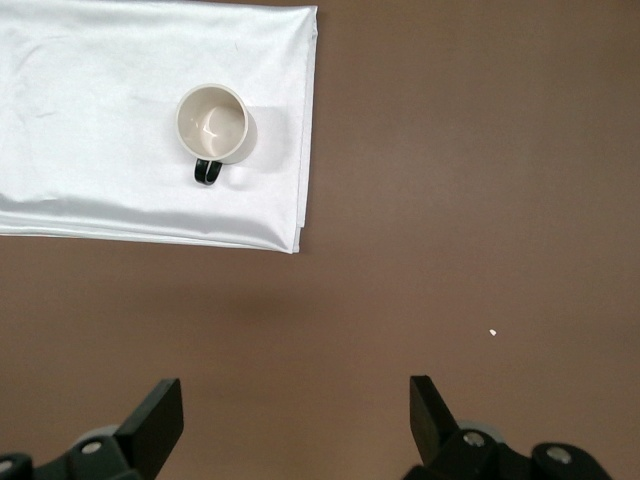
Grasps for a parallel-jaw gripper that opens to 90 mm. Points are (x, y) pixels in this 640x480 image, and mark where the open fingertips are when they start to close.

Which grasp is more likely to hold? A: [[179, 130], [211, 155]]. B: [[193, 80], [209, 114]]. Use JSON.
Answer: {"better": "B", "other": "too_narrow"}

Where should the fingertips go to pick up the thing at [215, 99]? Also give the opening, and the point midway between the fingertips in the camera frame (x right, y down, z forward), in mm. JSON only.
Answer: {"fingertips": [[173, 100], [203, 125]], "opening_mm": 54, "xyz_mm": [-182, -176, 525]}

